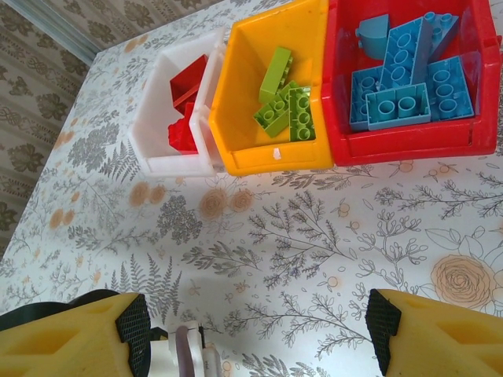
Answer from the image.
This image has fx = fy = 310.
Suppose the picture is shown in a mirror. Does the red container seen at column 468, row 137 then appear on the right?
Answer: no
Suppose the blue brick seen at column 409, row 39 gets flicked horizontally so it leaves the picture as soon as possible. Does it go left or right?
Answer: right
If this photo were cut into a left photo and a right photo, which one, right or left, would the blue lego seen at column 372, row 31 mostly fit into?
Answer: right
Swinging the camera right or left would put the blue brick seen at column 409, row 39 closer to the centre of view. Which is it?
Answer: right
